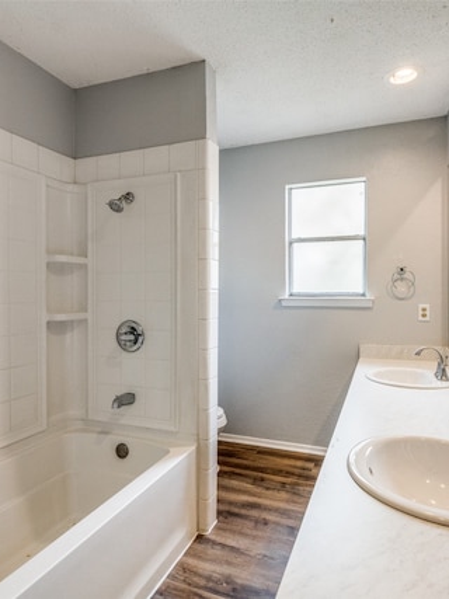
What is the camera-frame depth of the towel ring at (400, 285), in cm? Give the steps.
Edge pixels: (401, 266), (401, 300)
True span parallel to the image plane ≈ 23.6 cm
Span in the image = 300 - 266 = 34 px
Focal length ≈ 380 px
Distance = focal length × true span / span in the image = 380 × 23.6 / 34 = 263.8 cm
